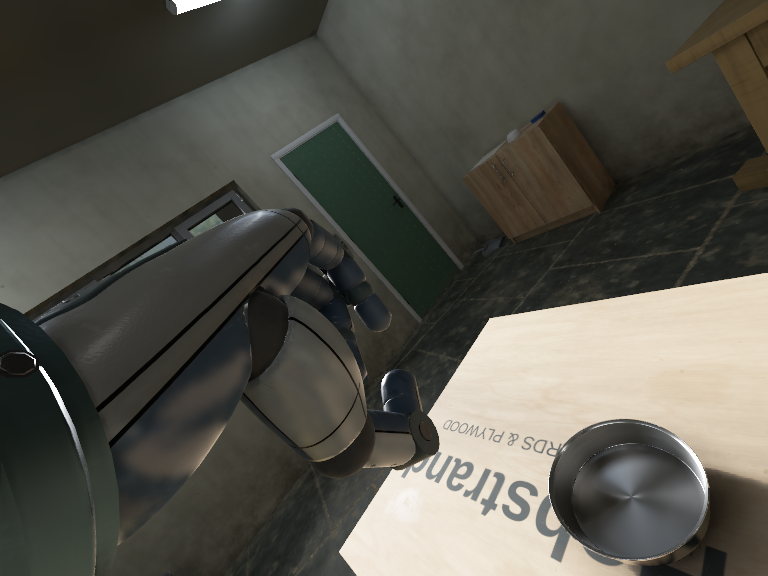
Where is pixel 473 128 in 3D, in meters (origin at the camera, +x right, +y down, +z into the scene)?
(0.820, -1.461, 3.177)

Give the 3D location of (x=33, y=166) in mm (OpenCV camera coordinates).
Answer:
(-2284, -792, 2259)

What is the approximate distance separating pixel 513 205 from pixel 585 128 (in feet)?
2.420

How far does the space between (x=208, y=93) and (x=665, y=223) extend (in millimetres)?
3420

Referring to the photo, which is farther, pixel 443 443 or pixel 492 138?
pixel 492 138

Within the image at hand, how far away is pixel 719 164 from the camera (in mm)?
2005

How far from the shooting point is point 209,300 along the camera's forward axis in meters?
0.069

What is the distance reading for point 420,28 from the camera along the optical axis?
113.07 inches

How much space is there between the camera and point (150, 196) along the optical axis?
2.541 m

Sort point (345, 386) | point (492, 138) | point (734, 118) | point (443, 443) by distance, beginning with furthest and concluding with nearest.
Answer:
point (492, 138)
point (734, 118)
point (443, 443)
point (345, 386)

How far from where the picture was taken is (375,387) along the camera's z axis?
9.684ft

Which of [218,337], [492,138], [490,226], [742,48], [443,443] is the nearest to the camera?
[218,337]

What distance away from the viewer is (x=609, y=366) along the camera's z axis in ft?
1.742

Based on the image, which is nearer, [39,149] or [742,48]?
[742,48]

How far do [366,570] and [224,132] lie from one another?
3.195 metres

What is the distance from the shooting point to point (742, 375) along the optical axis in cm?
39.4

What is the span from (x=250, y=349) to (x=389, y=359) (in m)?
3.185

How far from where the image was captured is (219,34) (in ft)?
8.349

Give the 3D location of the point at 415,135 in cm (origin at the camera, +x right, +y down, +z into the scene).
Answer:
(32.9, -159.1, 361.7)

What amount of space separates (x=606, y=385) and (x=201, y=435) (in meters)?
0.585

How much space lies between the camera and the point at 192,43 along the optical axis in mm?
2426

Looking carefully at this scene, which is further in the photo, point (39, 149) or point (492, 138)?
point (492, 138)

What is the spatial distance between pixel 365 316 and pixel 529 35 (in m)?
3.092
